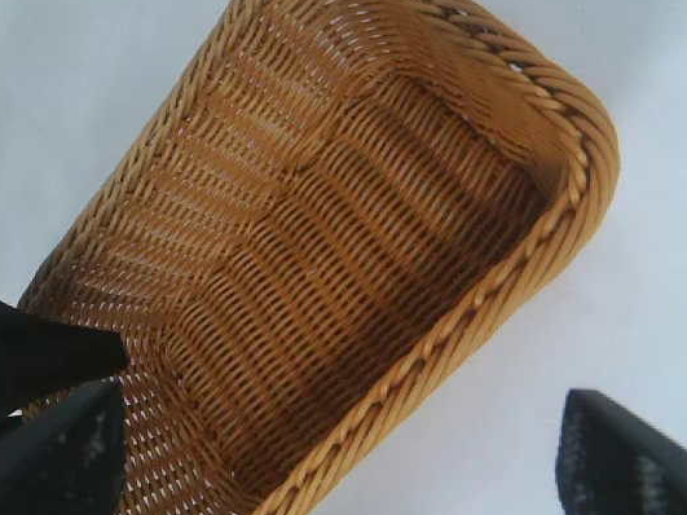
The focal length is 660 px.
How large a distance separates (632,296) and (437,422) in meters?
0.101

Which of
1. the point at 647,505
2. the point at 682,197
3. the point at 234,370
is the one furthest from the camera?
the point at 234,370

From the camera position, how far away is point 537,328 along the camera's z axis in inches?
11.47

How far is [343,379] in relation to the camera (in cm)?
33.1

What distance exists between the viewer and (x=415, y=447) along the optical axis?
310 mm

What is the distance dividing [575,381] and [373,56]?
18.3cm

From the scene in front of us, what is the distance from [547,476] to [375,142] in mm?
179

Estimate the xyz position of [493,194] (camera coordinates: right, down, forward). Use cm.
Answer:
(7.0, -2.9, 30.8)

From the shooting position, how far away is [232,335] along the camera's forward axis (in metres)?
0.371

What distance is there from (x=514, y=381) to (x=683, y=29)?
165 mm

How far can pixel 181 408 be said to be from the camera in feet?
1.217

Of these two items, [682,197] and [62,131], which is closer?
[682,197]

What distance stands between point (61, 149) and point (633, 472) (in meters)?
0.462

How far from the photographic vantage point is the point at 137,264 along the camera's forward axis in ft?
1.153

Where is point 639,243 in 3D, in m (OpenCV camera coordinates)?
(0.122, -0.006, 0.277)

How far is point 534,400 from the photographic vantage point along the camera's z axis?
28.7cm

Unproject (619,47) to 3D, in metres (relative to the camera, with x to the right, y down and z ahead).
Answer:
(0.121, -0.092, 0.295)

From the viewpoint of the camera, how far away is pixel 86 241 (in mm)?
320

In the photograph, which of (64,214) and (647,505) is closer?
(647,505)

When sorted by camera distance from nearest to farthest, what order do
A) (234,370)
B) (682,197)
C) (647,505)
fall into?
(647,505)
(682,197)
(234,370)

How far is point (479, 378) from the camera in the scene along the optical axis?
0.300 meters

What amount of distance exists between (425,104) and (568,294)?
0.118 metres

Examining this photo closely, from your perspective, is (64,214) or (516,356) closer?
(516,356)
